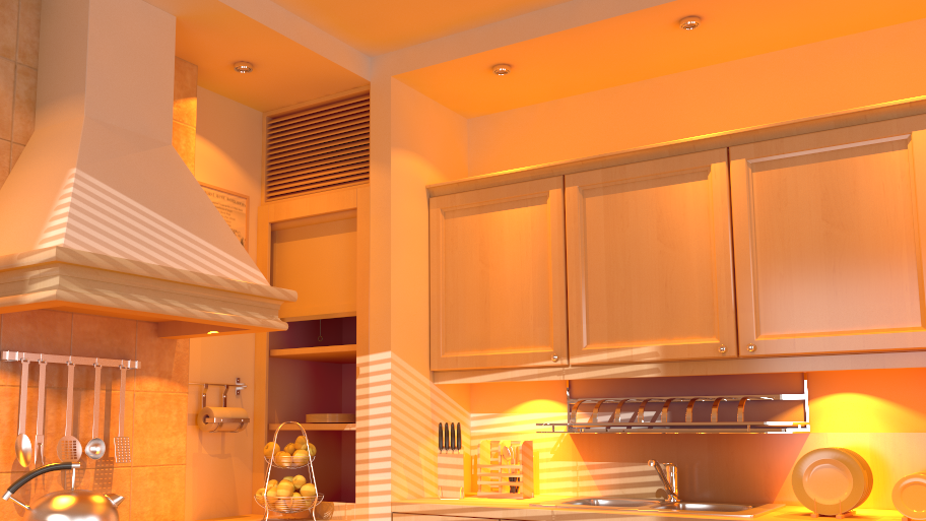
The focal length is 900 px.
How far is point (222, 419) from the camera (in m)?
3.467
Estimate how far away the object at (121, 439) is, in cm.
297.1
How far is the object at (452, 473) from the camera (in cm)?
350.6
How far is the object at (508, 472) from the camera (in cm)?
355.2
